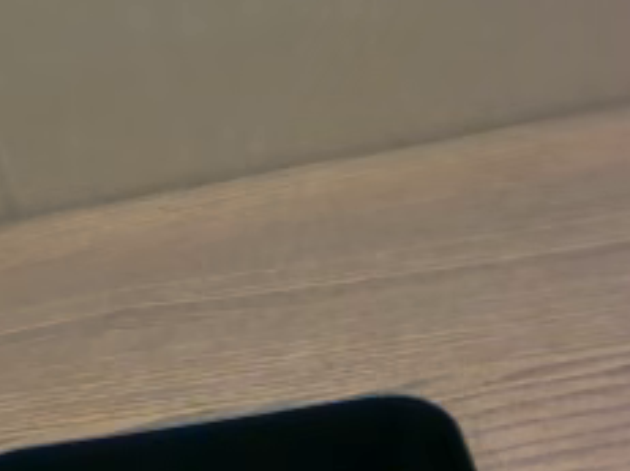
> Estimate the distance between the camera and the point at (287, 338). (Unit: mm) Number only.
455
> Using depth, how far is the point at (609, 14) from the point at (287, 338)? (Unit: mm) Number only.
326
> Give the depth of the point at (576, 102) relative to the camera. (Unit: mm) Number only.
653
